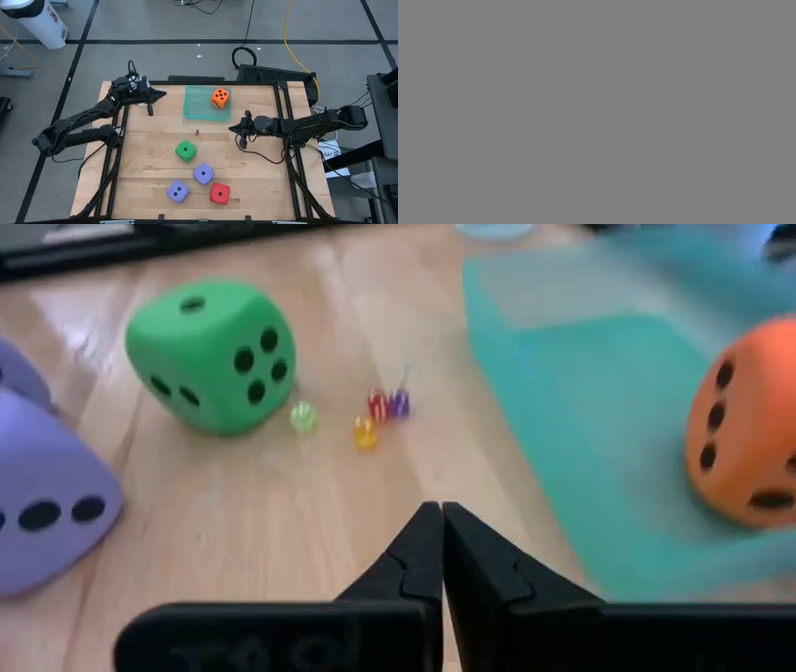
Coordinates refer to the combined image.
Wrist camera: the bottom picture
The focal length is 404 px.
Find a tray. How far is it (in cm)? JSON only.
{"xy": [597, 387], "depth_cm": 29.6}
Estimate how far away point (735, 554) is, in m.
0.178
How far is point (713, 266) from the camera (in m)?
0.290
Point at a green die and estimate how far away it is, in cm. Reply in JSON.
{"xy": [214, 354], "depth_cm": 24.3}
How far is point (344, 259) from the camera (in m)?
0.481
